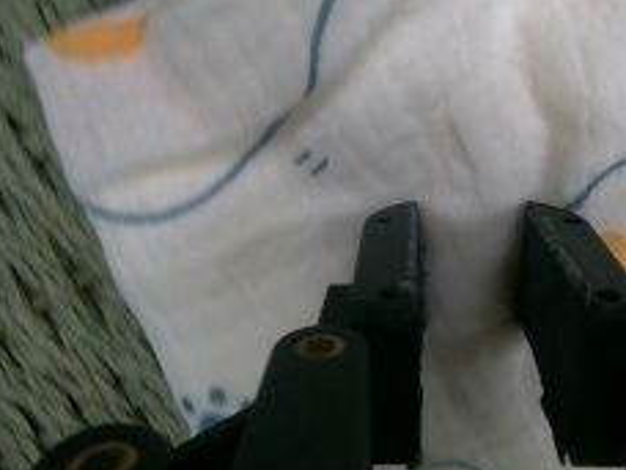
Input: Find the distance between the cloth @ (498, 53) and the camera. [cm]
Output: 9.0
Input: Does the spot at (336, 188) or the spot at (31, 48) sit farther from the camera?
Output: spot at (31, 48)
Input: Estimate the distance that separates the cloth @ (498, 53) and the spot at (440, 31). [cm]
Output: 1.0
